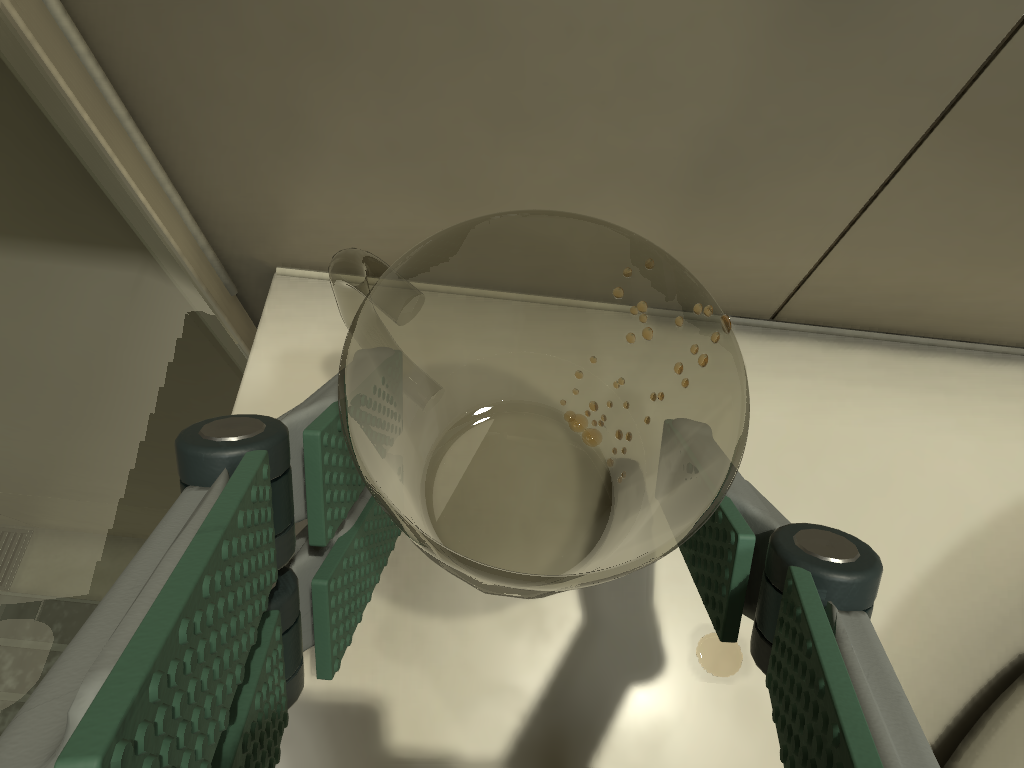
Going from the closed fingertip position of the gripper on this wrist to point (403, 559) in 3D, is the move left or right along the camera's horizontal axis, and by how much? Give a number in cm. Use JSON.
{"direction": "left", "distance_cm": 4.2}

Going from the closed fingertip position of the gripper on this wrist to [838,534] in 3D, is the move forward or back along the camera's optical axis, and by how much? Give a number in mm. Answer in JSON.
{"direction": "back", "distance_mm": 49}

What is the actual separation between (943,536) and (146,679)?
25.4 centimetres

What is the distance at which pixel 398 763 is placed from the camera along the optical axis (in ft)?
0.612

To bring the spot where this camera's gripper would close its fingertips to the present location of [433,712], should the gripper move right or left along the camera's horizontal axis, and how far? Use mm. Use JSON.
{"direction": "left", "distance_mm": 29}

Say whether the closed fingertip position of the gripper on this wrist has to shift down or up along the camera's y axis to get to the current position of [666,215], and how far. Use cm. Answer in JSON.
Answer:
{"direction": "up", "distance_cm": 8.3}

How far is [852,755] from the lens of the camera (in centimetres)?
7.6

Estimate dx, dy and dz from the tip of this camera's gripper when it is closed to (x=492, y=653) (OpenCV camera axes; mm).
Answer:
(-11, 60, 27)

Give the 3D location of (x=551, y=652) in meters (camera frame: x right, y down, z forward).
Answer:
(0.013, 0.087, 0.202)

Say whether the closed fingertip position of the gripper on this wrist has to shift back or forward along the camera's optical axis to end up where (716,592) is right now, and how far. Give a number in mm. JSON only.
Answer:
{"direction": "back", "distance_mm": 38}

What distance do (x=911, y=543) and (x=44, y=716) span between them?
0.250 meters

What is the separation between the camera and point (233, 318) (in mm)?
278

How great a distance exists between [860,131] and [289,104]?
0.160 metres

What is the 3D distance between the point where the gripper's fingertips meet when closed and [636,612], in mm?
71

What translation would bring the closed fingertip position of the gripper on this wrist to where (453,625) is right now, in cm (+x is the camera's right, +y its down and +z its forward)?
(-2.4, 5.2, 3.0)

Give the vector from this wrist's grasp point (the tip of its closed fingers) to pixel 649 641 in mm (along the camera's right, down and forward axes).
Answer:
(40, 58, 31)

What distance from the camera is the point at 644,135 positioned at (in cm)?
17.8

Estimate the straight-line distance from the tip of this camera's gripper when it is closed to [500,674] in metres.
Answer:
0.070

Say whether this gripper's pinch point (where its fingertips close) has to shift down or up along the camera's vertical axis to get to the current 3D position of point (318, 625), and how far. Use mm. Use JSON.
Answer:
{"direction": "down", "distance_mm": 25}

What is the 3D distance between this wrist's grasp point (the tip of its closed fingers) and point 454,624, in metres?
0.064
